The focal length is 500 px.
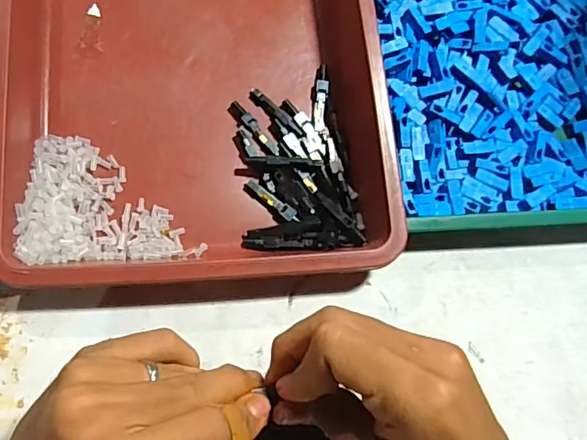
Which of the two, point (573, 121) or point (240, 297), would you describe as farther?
point (573, 121)

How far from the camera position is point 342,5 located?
0.38 meters

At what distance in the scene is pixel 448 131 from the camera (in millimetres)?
409

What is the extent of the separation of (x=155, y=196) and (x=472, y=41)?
10.90 inches

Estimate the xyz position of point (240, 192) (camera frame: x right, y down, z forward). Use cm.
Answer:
(-4.1, -2.1, 36.8)

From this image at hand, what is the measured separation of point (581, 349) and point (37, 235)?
0.36 metres

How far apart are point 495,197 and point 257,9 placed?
0.766 ft

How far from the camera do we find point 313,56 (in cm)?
40.2

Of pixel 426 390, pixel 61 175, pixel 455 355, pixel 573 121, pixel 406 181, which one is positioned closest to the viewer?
pixel 426 390

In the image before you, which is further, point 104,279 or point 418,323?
point 418,323

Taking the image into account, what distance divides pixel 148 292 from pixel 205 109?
0.15 metres

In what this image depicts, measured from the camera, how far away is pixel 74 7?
366mm

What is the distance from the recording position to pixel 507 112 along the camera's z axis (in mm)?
411

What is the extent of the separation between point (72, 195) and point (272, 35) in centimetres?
20.4

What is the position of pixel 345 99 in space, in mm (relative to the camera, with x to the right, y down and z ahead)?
(37, -92, 385)

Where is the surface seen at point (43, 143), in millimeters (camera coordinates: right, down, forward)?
(-183, -56, 335)

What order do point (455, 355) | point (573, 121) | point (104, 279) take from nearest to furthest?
point (455, 355) < point (104, 279) < point (573, 121)

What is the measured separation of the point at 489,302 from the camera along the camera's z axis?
1.208 ft

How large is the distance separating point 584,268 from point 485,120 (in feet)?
0.41

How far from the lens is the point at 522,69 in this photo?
1.393ft

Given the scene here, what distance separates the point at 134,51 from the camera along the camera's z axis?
1.229 feet

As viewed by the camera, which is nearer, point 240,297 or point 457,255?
point 240,297

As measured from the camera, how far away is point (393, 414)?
0.20 metres
